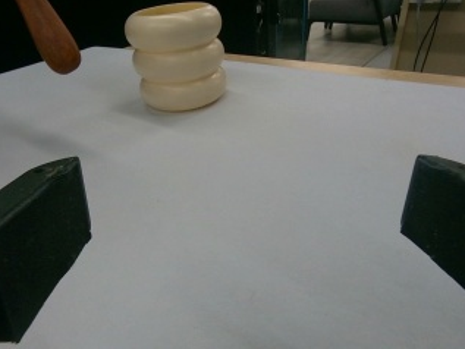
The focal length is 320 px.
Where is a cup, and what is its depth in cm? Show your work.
Position in the image: (179, 57)
Edges: (132, 61), (224, 53)
Span in the image = sqrt((224 - 132)^2 + (61 - 53)^2) = 92 px
Physical span ≈ 10.1 cm
Distance = focal length * physical span / span in the image = 320 * 10.1 / 92 = 35.1 cm
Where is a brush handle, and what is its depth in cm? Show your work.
Position in the image: (49, 30)
Edges: (34, 39), (64, 24)
Span in the image = sqrt((64 - 34)^2 + (39 - 24)^2) = 34 px
Physical span ≈ 2.7 cm
Distance = focal length * physical span / span in the image = 320 * 2.7 / 34 = 25.4 cm
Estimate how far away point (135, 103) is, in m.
0.40
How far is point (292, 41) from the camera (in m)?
1.90
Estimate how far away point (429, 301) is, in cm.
14.7
